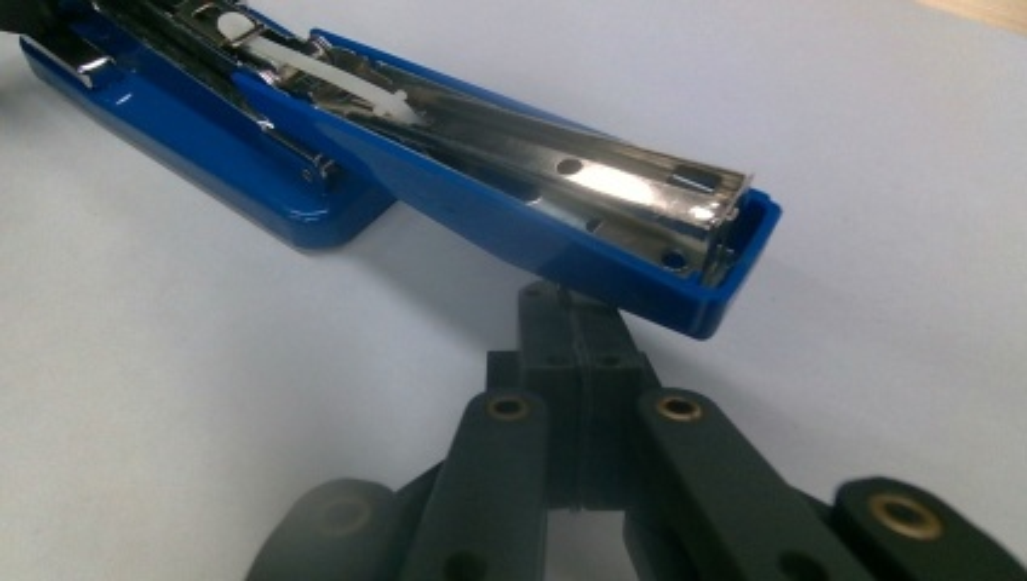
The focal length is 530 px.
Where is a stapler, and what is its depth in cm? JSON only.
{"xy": [311, 127], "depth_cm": 11.2}
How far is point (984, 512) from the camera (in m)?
0.10
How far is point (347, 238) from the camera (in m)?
0.13
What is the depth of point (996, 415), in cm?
11.1
